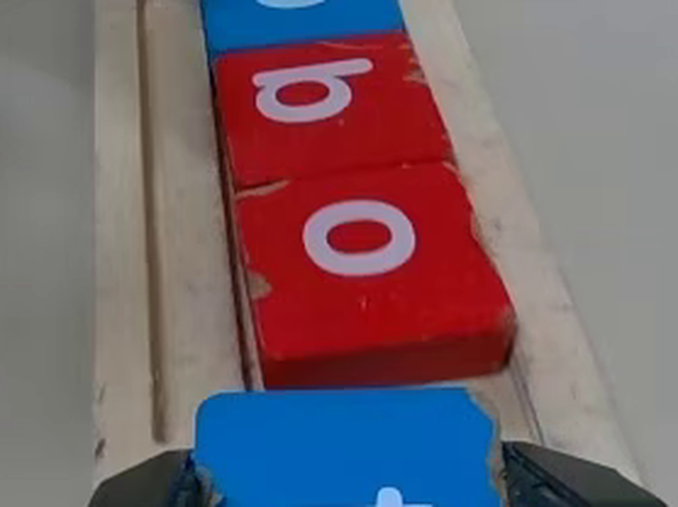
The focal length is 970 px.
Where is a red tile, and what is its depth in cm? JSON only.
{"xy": [371, 281], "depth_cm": 11.3}
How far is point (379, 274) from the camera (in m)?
0.11
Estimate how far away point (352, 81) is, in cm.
13.5
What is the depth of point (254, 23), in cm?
14.6
